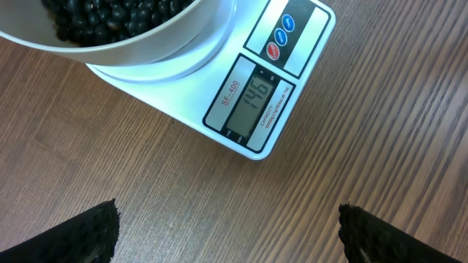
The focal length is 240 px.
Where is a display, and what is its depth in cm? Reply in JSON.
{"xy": [244, 117], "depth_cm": 19.9}
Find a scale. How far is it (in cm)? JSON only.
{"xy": [227, 85], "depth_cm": 19.8}
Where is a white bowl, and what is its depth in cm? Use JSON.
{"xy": [26, 23], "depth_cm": 15.0}
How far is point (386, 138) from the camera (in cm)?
21.9
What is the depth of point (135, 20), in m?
0.17
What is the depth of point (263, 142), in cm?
20.0
